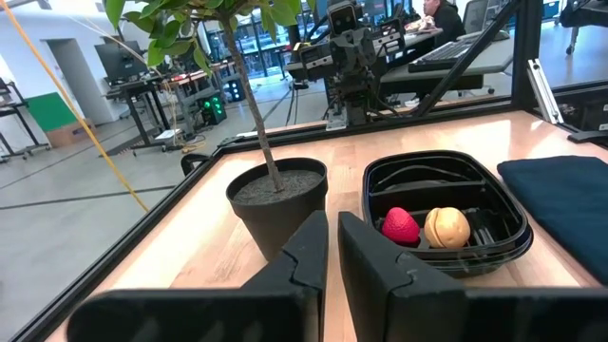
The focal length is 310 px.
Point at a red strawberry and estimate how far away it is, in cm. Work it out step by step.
Position in the image: (400, 227)
Endpoints: (386, 219), (418, 235)
Apparent size = √((418 - 386)² + (235 - 219)²) = 36 px
Actual size ≈ 3.9 cm
Depth = focal length · actual size / apparent size = 310 · 3.9 / 36 = 33.6 cm
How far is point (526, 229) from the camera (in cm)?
27.4
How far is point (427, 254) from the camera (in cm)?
27.2
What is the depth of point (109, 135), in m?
5.511
